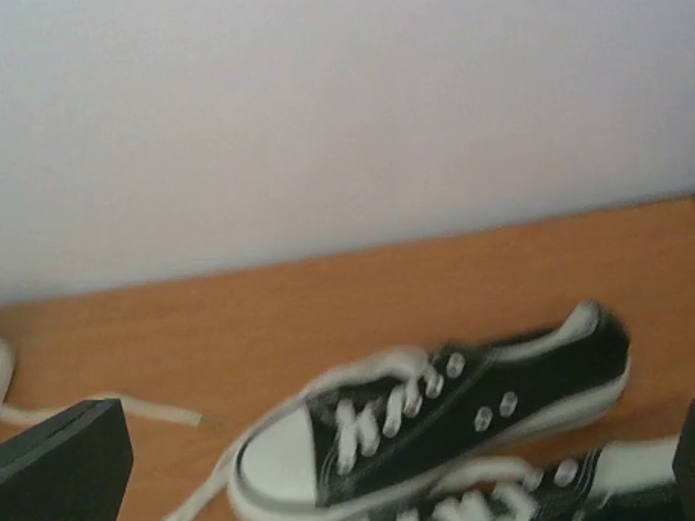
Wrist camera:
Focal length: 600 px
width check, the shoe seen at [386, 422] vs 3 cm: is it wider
Yes.
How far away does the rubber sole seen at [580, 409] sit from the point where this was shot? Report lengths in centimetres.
~35.5 cm.
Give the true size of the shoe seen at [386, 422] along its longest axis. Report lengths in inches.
~9.9 in.
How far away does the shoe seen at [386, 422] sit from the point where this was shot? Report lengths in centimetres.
~35.0 cm.
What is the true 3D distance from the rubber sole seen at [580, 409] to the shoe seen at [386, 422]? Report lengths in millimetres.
~115 mm.
